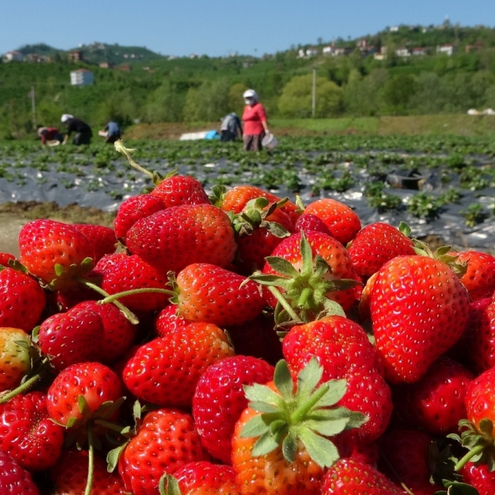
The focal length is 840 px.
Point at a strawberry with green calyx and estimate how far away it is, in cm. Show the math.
Position in the image: (290, 432)
Edges: (251, 491), (322, 370)
Apparent size = √((322 − 251)² + (491 − 370)²) = 140 px
Physical size ≈ 3.4 cm
Distance = focal length × physical size / apparent size = 840 × 3.4 / 140 = 20.4 cm
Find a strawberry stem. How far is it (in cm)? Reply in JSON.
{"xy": [6, 395], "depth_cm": 25.7}
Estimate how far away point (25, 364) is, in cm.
26.5
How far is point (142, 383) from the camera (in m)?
0.25
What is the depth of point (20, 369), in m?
0.27
